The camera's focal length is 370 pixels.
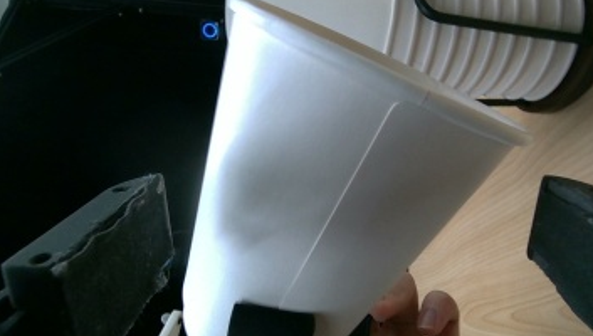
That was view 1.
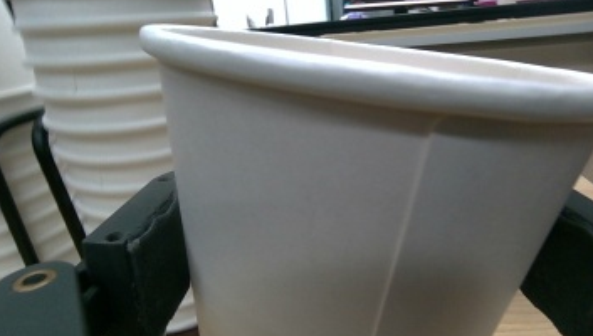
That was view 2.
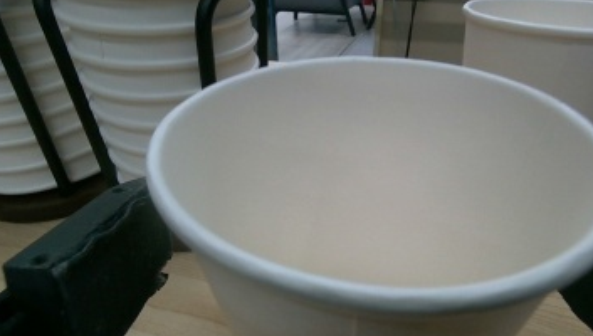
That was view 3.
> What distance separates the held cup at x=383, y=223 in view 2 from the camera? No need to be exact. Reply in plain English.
5 centimeters from the camera.
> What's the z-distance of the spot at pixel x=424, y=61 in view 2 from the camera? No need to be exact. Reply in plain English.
The camera is 9 centimeters from the spot at pixel x=424, y=61 in view 2.
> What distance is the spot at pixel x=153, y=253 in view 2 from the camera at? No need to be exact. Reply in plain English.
7 centimeters.
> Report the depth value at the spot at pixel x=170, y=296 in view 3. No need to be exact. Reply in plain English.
It's roughly 17 centimeters from the lens.
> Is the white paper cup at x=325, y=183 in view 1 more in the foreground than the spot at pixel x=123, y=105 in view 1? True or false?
True.
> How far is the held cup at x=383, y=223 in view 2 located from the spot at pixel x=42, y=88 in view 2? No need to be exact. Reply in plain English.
About 17 centimeters, straight-line.
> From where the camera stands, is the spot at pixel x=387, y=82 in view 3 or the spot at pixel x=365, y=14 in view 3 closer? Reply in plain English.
The spot at pixel x=387, y=82 in view 3 is in front.
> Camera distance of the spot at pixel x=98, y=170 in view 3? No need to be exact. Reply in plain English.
23 centimeters from the camera.
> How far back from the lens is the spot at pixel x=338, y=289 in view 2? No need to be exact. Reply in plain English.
About 6 centimeters from the camera.
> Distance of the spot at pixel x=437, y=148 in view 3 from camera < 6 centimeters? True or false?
False.
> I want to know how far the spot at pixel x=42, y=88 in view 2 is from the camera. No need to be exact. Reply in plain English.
That's 16 centimeters.
